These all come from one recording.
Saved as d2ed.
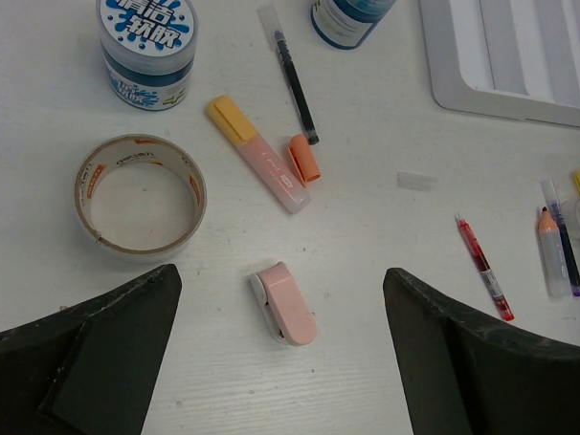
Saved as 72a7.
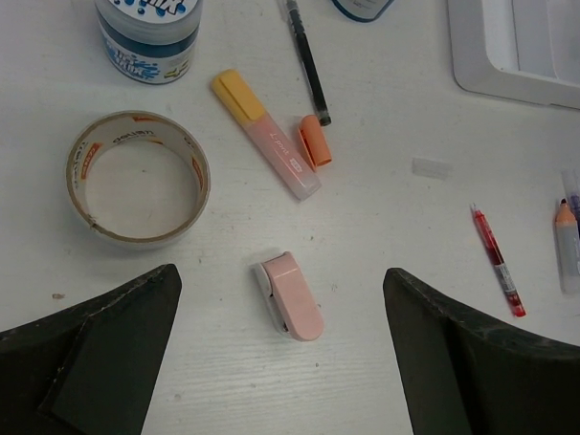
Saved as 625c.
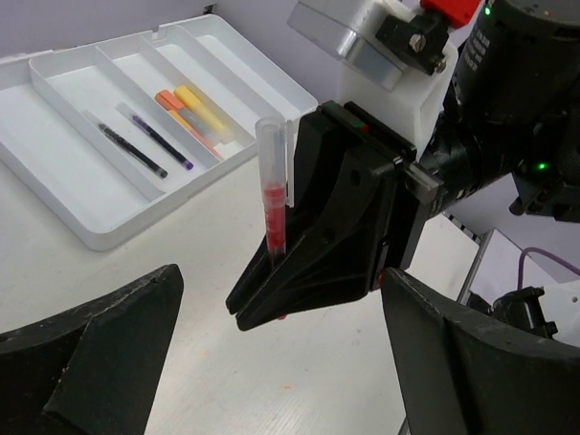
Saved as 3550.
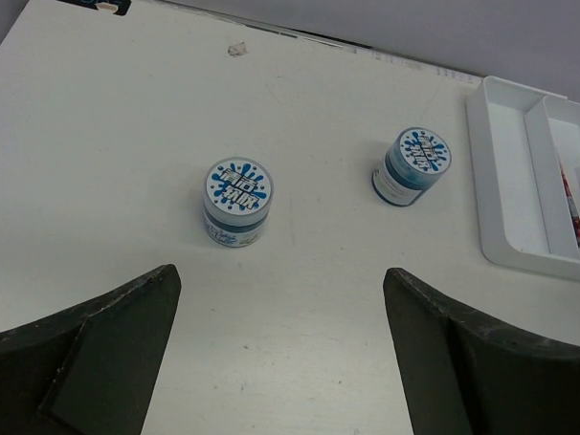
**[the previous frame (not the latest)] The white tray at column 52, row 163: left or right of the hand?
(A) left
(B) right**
A

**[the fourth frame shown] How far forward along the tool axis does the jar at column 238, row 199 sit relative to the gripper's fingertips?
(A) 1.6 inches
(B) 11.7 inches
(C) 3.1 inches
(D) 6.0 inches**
D

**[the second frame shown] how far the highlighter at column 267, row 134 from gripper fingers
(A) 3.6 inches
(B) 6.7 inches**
B

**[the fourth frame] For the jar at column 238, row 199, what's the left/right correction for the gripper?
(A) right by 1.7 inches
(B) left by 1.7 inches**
B

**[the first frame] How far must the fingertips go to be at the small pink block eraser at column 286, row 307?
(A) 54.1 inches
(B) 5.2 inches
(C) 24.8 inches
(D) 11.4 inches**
B

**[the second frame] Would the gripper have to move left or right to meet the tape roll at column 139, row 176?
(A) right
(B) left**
B

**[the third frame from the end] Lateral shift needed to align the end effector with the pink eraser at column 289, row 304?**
Right by 0.1 inches

